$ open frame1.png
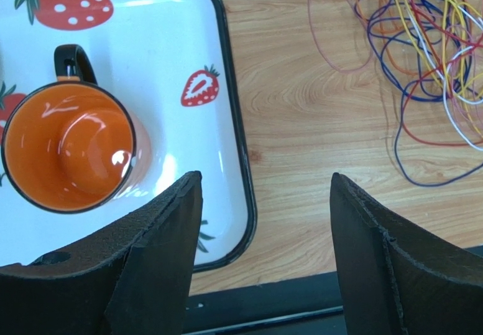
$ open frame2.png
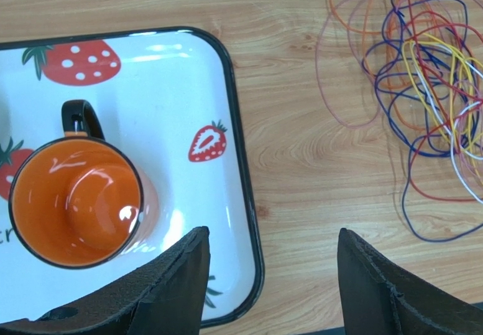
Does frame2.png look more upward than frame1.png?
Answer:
yes
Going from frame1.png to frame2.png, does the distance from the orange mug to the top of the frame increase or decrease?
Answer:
increase
